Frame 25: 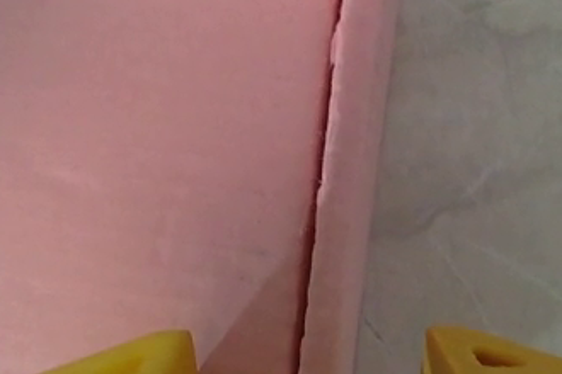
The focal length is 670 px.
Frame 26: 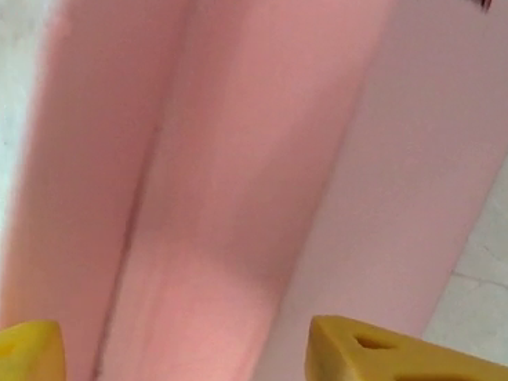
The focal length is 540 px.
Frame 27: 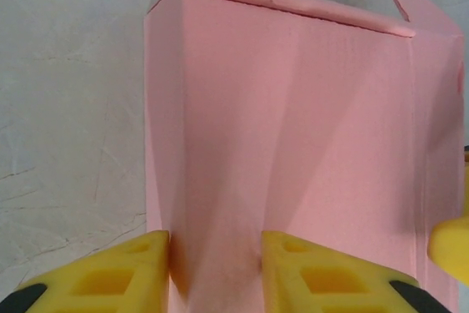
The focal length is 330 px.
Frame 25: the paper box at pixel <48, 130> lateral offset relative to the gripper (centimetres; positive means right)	-4.0
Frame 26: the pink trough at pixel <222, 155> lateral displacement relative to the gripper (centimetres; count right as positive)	0.8
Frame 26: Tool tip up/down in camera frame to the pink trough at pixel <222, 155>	up
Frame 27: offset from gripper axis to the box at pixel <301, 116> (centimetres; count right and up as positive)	(2.7, 2.9)
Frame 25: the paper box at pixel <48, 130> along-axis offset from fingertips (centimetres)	2.4
